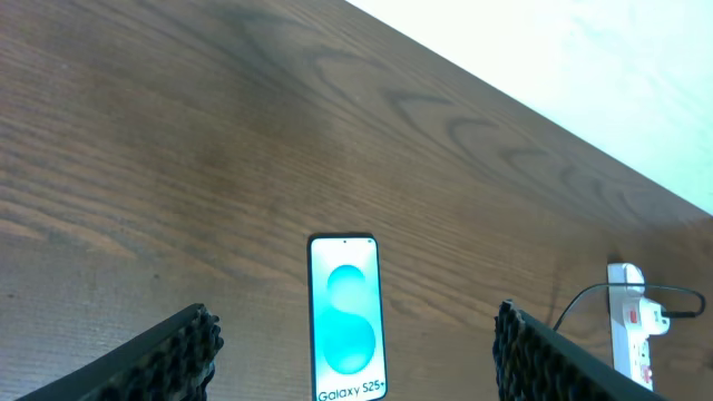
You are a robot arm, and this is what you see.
Q1. What is the remaining forward travel for the fingers to reach the phone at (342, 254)? No need to be exact.
A1. 227 mm.

Q2. Operator question: is the phone on the right of the gripper? Answer yes or no.
A2. No.

